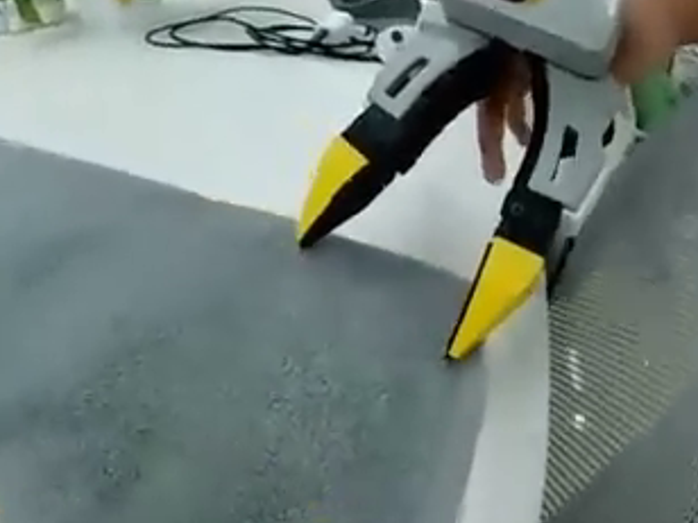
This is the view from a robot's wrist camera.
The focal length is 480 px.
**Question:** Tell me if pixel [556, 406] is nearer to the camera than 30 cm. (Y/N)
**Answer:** Y

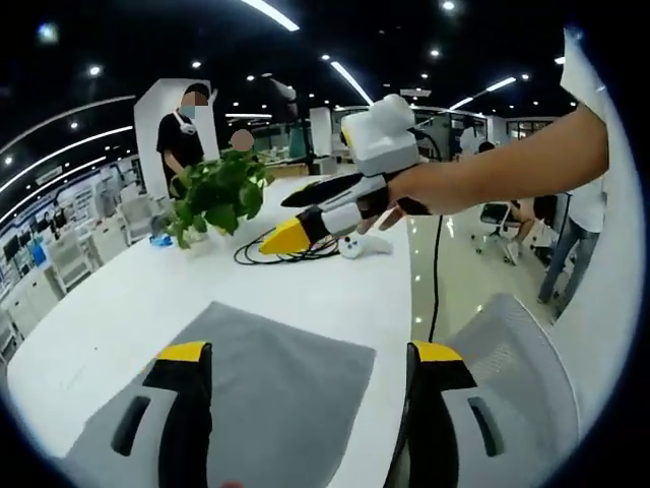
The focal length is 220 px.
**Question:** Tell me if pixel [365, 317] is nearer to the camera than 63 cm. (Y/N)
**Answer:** Y

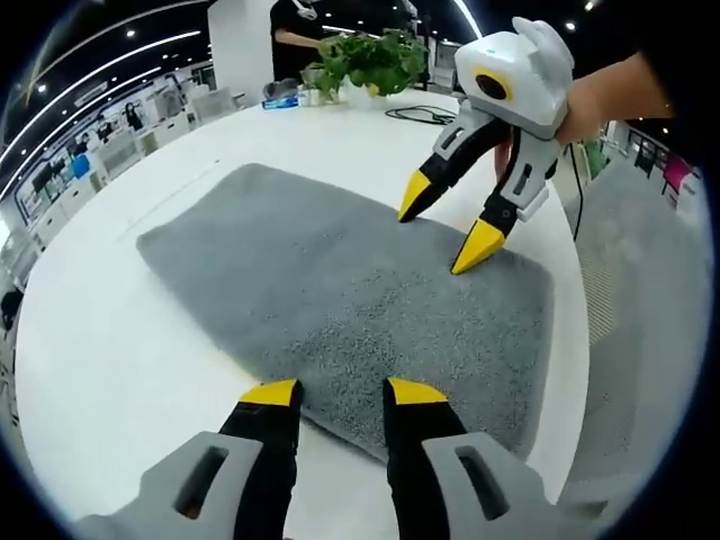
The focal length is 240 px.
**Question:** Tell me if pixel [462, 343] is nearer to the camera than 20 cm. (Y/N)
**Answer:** Y

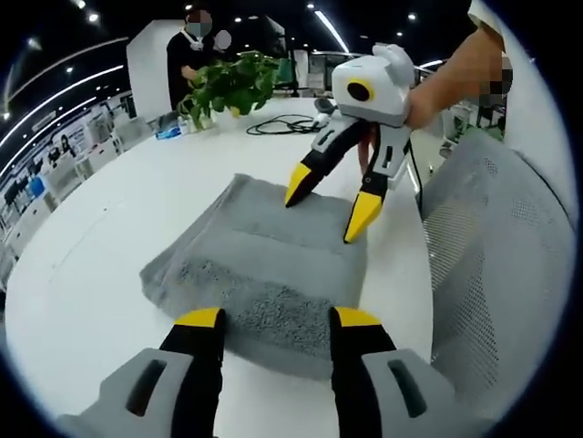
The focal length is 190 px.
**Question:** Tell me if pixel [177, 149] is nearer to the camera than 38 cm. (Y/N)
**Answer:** N

